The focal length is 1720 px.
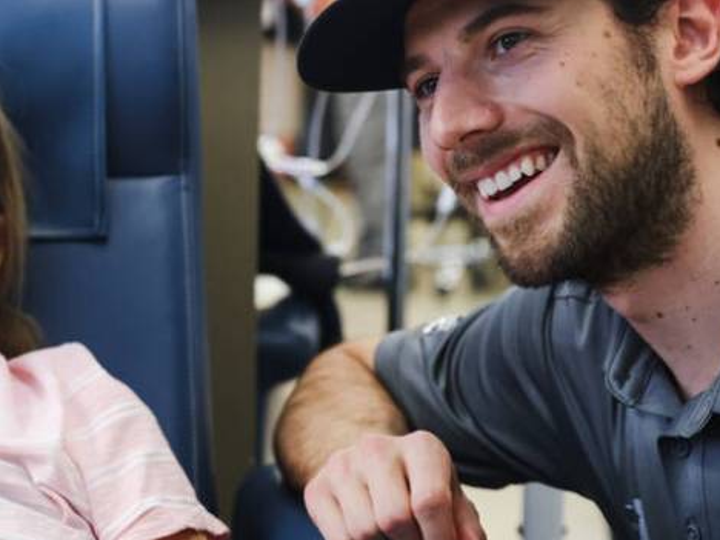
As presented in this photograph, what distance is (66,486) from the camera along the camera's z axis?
1.49 metres

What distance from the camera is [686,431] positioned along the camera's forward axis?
50.3 inches

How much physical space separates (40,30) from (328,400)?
50 centimetres

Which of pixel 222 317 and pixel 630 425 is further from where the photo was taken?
pixel 222 317

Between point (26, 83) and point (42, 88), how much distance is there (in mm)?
16

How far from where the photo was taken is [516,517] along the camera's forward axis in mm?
3523

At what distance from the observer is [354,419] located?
1572mm

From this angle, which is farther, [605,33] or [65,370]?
[65,370]

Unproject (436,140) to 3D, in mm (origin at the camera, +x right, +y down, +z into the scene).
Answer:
(58, -99, 1332)

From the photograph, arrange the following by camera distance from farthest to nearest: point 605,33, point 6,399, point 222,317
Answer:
point 222,317
point 6,399
point 605,33

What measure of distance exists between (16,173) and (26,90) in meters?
0.12

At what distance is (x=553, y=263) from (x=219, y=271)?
2.78 feet

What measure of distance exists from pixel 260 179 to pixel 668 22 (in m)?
1.02

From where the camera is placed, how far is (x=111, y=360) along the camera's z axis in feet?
5.64

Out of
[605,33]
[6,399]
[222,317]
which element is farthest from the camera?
[222,317]

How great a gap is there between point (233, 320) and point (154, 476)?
0.61 metres

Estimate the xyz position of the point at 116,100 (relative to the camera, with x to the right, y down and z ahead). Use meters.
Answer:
(-0.25, -0.17, 1.76)

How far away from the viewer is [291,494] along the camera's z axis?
5.14ft

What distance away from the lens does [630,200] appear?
128 cm

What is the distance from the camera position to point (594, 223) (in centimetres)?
127

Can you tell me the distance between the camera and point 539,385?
153 cm

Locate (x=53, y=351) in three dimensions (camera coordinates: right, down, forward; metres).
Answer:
(-0.30, 0.08, 1.64)
